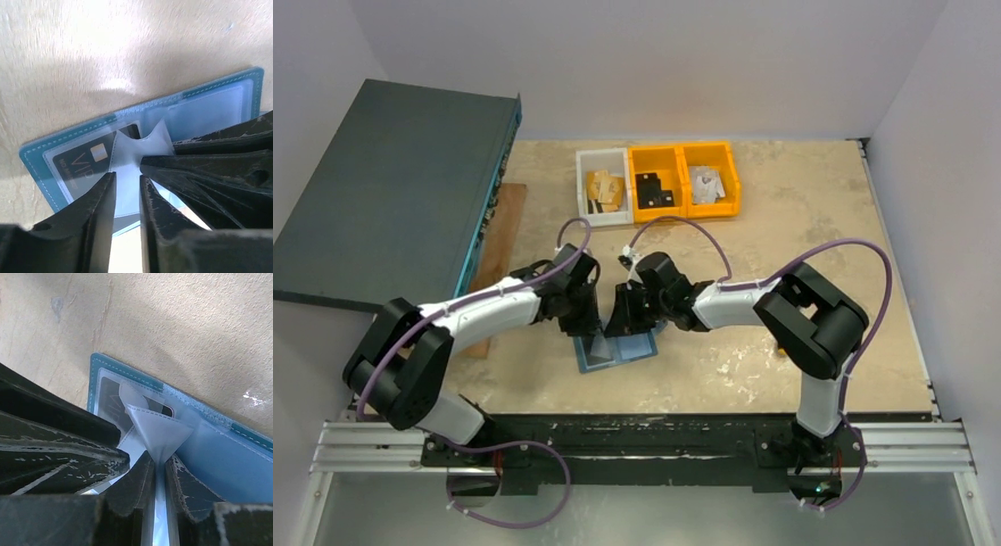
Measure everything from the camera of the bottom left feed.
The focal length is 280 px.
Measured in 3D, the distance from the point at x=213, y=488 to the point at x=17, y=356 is 22.2 centimetres.
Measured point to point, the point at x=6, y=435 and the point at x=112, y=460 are 5.3 centimetres apart.
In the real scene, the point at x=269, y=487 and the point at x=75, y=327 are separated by 15.4 centimetres, point to point.
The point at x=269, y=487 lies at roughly 10.9 centimetres from the camera.
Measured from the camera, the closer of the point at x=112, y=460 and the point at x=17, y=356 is the point at x=112, y=460.
